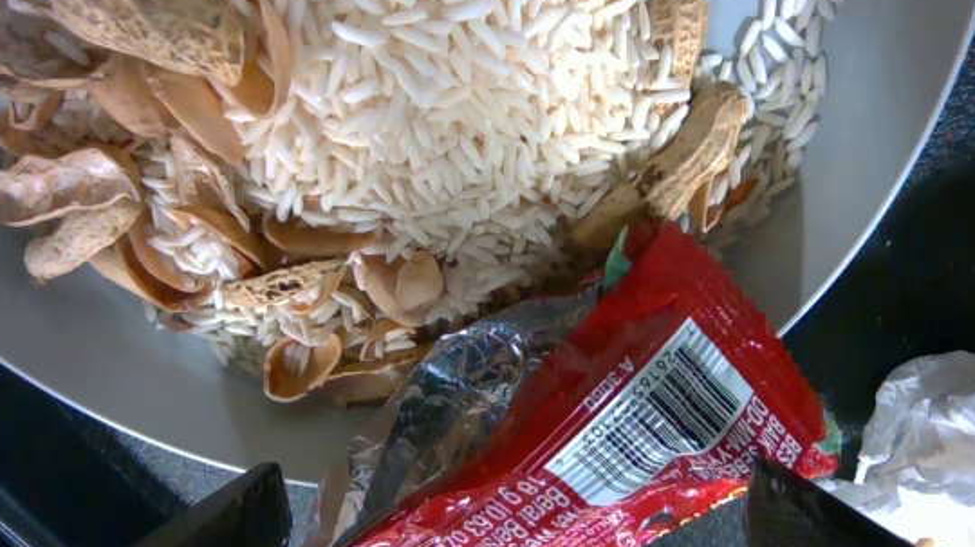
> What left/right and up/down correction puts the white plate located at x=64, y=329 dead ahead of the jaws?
Left by 9.1 cm; up by 1.3 cm.
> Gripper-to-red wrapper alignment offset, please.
Right by 2.3 cm; up by 1.9 cm.
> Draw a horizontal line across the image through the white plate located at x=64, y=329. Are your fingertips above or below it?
Below.
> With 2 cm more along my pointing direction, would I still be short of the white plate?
Yes.
